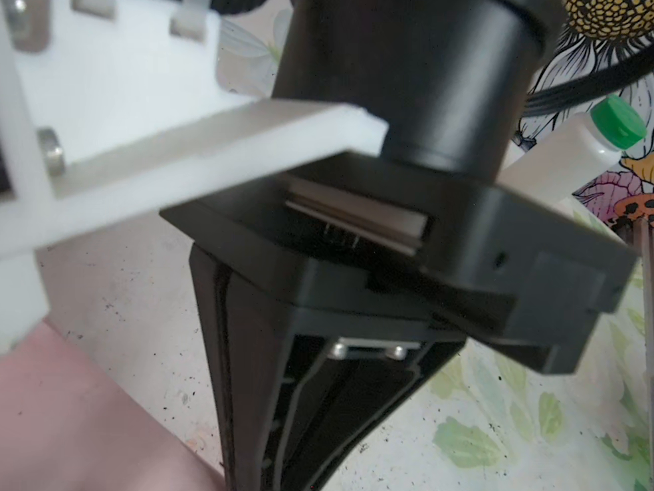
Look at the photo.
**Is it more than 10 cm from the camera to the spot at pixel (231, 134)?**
no

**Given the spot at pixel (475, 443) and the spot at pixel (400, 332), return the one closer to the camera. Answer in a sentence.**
Weighing the spot at pixel (475, 443) against the spot at pixel (400, 332) for camera distance, the nearer is the spot at pixel (400, 332).

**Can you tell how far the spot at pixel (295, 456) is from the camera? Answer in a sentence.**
The estimated depth of the spot at pixel (295, 456) from the camera is 12.8 cm.

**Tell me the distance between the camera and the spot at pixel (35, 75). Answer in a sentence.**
The scene depth at the spot at pixel (35, 75) is 6.4 cm.

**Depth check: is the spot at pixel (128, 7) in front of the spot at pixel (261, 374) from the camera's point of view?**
yes

